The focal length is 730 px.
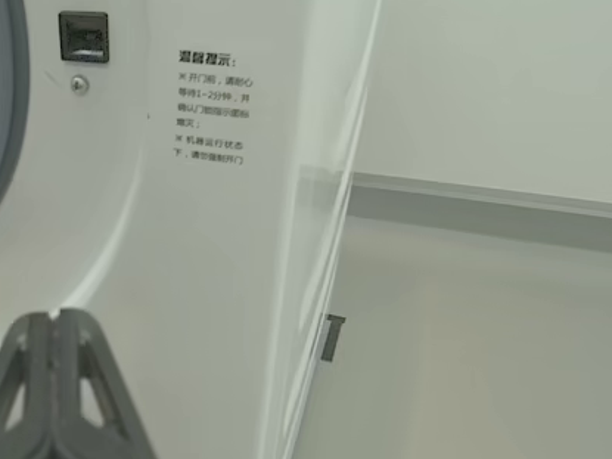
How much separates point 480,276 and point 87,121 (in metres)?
0.76

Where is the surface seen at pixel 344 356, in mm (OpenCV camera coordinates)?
(38, 139, 856)

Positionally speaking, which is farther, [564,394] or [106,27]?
[564,394]

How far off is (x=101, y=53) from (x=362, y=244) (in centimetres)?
75.9

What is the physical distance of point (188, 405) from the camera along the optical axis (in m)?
0.39

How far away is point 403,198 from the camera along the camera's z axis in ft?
3.81

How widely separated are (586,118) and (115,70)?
2.547 feet

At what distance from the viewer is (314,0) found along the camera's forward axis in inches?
10.71

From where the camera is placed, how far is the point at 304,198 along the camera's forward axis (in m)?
0.35

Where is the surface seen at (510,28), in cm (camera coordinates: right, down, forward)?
(21.6, -22.3, 92.6)

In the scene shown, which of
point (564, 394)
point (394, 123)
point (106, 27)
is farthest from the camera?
point (394, 123)

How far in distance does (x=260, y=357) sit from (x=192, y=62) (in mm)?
149

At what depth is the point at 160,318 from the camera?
1.181ft

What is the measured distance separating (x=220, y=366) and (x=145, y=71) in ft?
0.51

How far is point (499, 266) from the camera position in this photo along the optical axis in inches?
41.14

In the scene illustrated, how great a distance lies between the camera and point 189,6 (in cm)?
27.3

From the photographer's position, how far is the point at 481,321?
0.94 metres

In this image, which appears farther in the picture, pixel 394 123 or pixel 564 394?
pixel 394 123

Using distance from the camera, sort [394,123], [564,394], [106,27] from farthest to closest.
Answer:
[394,123] → [564,394] → [106,27]

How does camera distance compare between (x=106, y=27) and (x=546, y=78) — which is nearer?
(x=106, y=27)

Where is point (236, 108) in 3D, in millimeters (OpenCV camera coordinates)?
(-26, -47, 293)

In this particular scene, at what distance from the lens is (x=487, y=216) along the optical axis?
1.15 m

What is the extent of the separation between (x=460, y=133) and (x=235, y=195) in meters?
0.72
